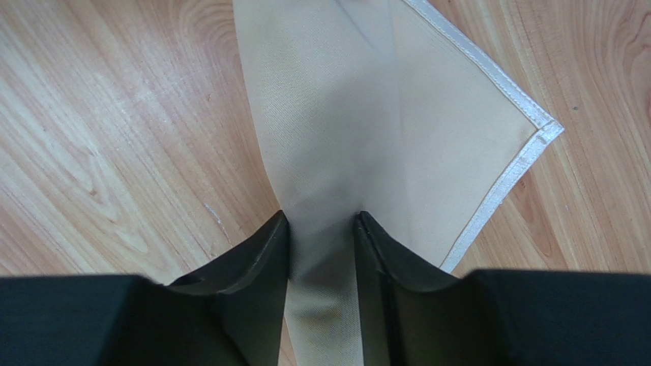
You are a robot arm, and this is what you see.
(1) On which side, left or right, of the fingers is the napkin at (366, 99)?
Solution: Should be right.
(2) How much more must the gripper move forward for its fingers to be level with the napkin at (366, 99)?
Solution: 1.6 inches forward.
